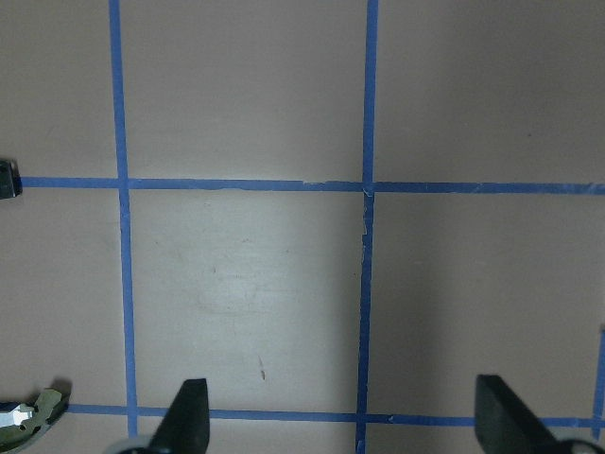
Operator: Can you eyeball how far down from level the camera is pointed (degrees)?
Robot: 82
